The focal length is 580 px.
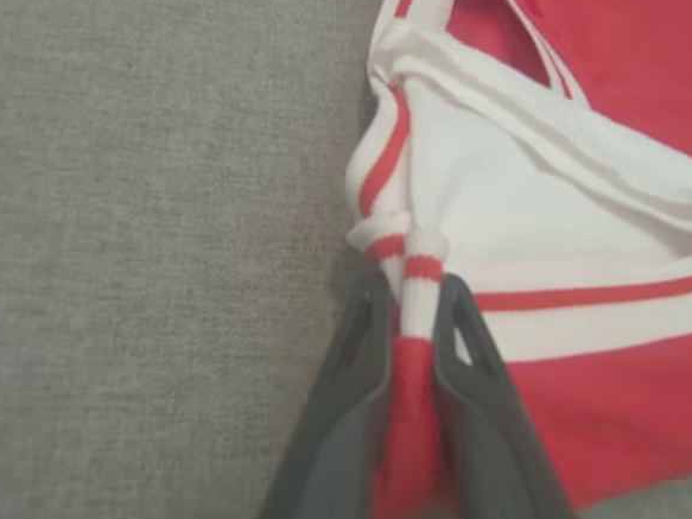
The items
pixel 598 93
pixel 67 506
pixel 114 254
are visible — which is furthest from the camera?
pixel 598 93

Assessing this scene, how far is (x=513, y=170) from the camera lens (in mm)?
139

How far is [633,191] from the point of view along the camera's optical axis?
0.457ft

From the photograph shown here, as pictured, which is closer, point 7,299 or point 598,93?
point 7,299

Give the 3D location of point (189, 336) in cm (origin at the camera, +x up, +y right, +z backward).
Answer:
(-1.5, -3.0, -12.0)

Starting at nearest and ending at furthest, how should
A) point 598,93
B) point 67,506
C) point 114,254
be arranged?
point 67,506
point 114,254
point 598,93

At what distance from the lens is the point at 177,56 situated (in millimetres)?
155

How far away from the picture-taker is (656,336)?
0.130 meters

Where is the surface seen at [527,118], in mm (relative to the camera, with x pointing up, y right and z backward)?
(36, 46, -142)

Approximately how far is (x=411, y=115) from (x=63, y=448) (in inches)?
3.80

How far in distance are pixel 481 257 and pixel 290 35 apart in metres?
0.088

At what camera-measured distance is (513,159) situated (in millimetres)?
140

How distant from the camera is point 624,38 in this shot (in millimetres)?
195

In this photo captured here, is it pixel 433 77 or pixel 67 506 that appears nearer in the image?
pixel 67 506

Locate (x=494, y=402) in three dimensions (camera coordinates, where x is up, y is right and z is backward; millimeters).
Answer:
(-19, 20, -76)

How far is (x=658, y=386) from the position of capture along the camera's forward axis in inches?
4.88

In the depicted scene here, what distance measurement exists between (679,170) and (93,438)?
0.148m

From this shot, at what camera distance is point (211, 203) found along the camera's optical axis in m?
0.135

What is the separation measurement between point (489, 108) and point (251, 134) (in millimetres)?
59

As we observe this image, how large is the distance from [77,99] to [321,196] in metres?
0.061

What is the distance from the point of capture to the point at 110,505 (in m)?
0.104

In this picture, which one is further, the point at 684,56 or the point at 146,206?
the point at 684,56

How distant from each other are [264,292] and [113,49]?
77 mm
